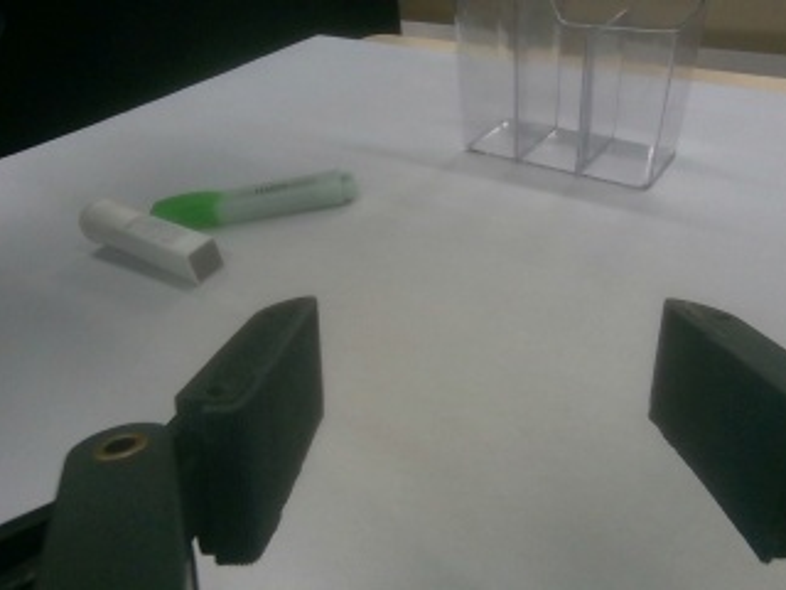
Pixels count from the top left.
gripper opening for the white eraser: 2.3 centimeters
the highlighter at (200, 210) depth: 31.4 centimeters
